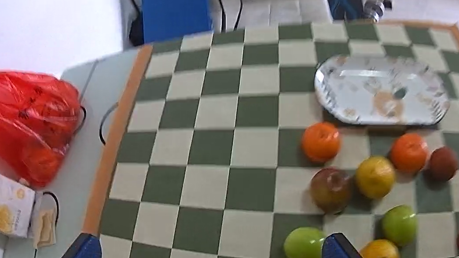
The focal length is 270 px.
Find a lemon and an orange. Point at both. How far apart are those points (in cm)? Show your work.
Lemon: pixel (382, 253), depth ≈ 26.8 cm
Orange: pixel (318, 141), depth ≈ 37.8 cm
Gap across the image ≈ 15.0 cm
Depth gap = 37.8 - 26.8 = 11.0 cm
Straight-line distance = √(gap across the image² + depth gap²) = √(15.0² + 11.0²) = 18.6 cm
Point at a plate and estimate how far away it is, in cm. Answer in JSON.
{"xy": [362, 90], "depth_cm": 42.5}
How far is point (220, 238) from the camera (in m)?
0.40
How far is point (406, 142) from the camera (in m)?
0.32
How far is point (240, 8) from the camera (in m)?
1.13
